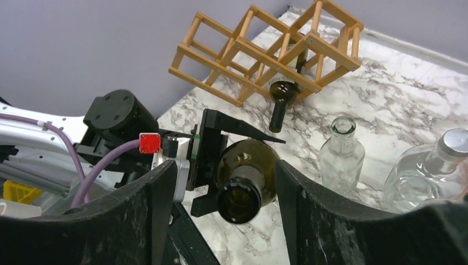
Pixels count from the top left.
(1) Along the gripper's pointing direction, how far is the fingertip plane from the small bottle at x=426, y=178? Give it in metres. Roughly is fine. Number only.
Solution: 0.09
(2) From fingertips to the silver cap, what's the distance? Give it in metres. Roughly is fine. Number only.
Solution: 0.29
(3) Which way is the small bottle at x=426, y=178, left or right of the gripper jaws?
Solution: right
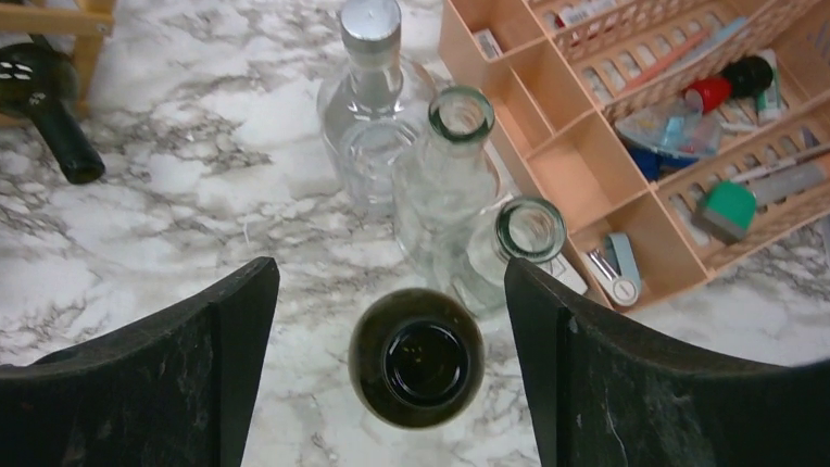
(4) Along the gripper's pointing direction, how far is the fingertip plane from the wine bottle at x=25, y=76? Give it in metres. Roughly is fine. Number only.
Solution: 0.25
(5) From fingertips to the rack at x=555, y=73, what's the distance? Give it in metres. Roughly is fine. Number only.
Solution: 0.34
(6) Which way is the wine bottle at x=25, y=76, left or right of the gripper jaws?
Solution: left
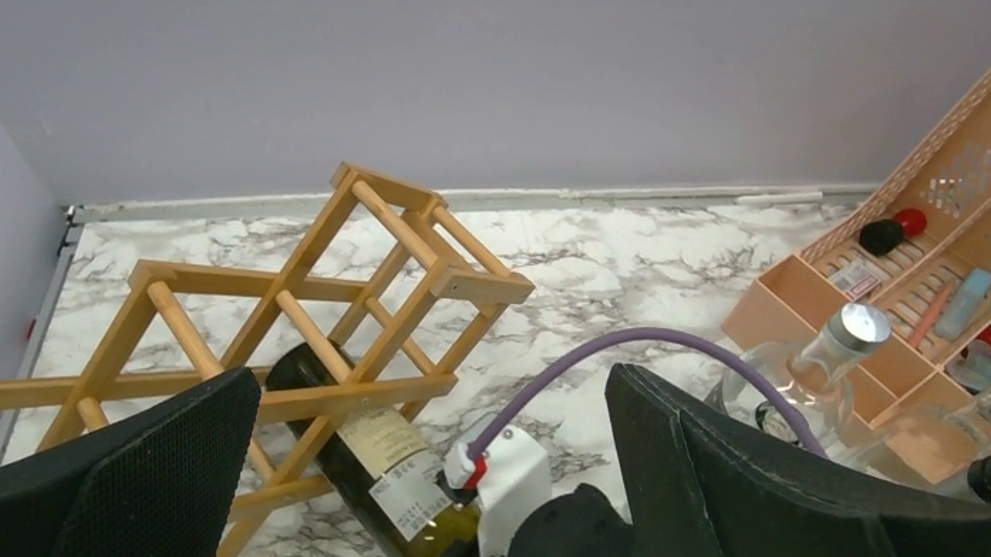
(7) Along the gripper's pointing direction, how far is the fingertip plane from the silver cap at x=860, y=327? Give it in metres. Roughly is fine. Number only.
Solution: 0.16
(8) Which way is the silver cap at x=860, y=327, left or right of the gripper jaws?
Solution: right
